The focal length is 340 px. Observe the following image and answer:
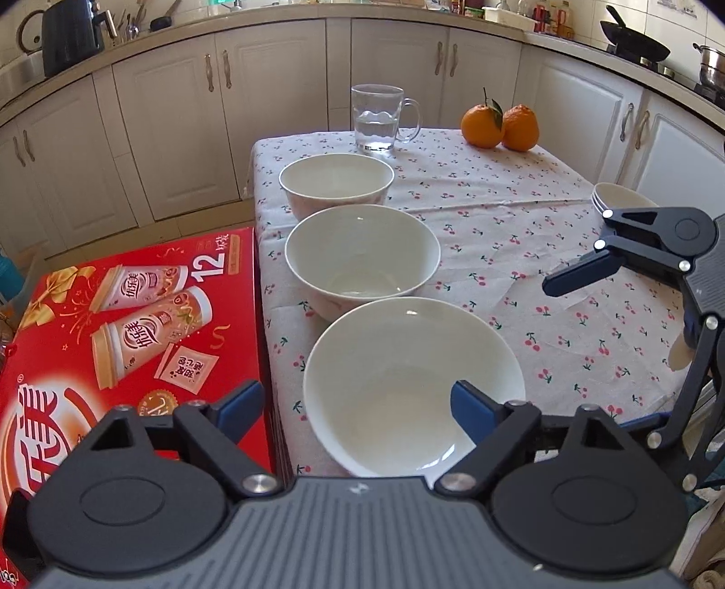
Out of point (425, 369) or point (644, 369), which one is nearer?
point (425, 369)

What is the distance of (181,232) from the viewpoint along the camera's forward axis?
1228 mm

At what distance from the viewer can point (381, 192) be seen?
0.904 feet

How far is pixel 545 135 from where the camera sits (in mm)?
1099

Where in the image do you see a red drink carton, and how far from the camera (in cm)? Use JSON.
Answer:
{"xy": [127, 335], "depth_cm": 26.5}

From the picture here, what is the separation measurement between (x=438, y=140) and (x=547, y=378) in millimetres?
462

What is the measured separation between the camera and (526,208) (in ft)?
1.260

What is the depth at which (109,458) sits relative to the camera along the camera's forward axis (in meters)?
0.053

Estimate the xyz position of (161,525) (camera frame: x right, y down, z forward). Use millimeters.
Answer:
(-32, 36, 39)

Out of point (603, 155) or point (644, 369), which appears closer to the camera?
point (644, 369)

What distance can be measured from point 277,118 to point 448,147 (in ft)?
2.615

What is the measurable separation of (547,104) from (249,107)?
1.137m

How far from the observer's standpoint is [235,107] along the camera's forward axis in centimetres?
96.1

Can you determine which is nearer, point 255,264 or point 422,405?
point 422,405

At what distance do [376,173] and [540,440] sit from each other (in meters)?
0.304

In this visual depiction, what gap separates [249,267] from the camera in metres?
0.326

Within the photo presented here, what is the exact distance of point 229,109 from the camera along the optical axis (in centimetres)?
95.9

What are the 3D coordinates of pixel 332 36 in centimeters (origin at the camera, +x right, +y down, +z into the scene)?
(-8.9, -89.9, 86.8)
